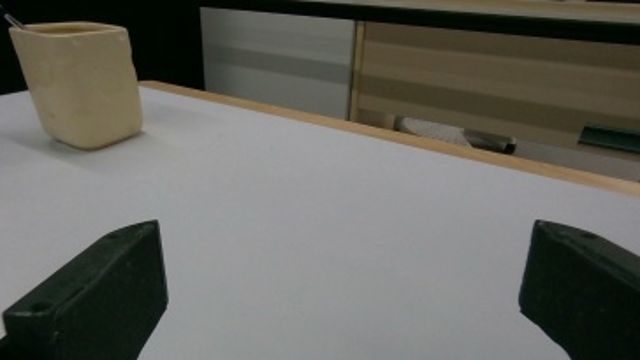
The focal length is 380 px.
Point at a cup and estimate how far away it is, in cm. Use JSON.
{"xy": [72, 53], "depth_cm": 33.8}
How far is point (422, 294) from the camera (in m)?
0.225
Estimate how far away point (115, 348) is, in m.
0.073
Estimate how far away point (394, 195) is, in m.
0.327
